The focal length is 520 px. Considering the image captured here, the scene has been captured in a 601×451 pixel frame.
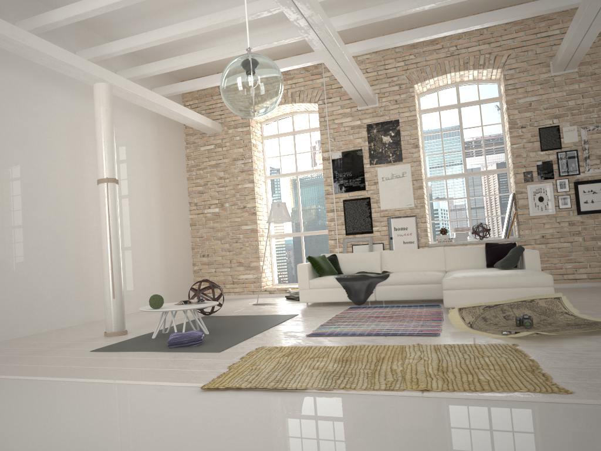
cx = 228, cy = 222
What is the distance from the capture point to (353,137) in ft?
32.5

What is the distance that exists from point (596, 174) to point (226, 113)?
6653 millimetres

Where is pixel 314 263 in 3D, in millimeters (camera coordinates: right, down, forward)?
(1344, 634, 8186)

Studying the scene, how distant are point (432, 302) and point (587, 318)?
2.49m

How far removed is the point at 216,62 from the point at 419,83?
392cm

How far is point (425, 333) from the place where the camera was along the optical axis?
4901 millimetres

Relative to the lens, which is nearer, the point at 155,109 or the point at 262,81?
the point at 262,81

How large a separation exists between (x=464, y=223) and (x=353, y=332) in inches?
216

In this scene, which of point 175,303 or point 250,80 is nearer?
point 250,80

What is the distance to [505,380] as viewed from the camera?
3124 millimetres

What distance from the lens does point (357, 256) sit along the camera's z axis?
336 inches

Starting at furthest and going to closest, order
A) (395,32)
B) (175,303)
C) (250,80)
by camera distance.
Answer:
(395,32) → (175,303) → (250,80)

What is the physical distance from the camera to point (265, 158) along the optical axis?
37.2 ft

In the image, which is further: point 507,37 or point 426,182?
point 426,182

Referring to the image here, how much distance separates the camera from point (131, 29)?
8.81 m

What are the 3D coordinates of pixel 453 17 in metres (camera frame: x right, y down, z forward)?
(3.96, -3.61, 9.21)

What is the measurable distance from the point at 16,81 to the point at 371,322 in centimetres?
559

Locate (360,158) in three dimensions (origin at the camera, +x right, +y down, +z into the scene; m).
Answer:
(2.48, -1.21, 9.81)

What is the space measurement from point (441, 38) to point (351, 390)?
320 inches

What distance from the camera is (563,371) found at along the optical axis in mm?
3258

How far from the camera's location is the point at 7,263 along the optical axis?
265 inches

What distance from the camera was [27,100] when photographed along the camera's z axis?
23.9ft

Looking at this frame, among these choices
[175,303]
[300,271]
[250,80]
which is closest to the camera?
[250,80]
